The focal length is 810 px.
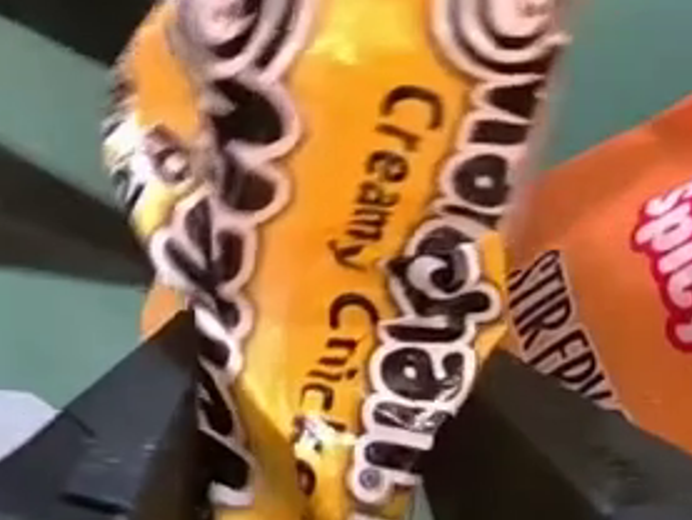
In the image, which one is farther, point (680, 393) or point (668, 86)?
point (668, 86)

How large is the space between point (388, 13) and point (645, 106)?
0.09m

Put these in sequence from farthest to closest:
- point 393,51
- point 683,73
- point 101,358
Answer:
point 101,358
point 683,73
point 393,51

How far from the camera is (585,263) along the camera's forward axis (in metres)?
0.12

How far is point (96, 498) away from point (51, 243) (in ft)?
0.24

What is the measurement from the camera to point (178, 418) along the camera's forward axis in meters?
0.08

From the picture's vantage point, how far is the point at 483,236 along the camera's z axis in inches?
2.95

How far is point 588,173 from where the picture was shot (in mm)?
124

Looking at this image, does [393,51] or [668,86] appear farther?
[668,86]

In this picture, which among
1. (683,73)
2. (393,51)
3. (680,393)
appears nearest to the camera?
(393,51)

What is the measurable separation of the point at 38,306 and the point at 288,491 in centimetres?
15.6

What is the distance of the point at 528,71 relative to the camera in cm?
7.0

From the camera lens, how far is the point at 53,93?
0.21 m

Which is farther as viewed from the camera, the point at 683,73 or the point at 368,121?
the point at 683,73

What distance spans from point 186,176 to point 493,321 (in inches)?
1.26

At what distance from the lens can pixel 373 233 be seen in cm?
7.4

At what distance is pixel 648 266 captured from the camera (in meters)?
0.11

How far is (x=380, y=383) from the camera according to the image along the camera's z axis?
0.08 metres

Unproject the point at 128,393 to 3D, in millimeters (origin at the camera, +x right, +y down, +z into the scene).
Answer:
(-21, 13, 78)

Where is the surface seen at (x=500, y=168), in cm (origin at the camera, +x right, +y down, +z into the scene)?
(1.3, -0.8, 7.3)

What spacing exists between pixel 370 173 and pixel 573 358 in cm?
6.2

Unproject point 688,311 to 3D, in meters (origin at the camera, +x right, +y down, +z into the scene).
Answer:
(0.043, 0.006, 0.110)
